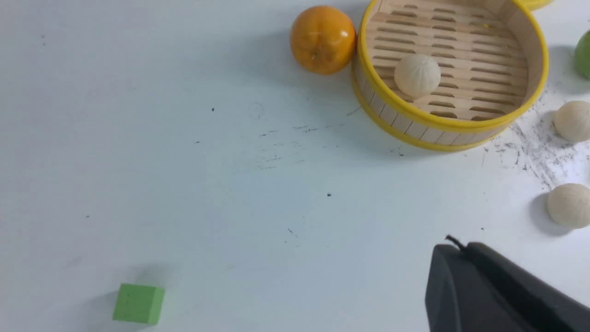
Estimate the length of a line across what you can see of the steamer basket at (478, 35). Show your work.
Physical size: about 21.9 cm
Edges: (352, 75), (546, 75)
Size in pixels = 546 - 352 = 194 px
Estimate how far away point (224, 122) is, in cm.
51.2
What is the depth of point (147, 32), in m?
0.554
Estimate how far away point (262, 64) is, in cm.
54.3
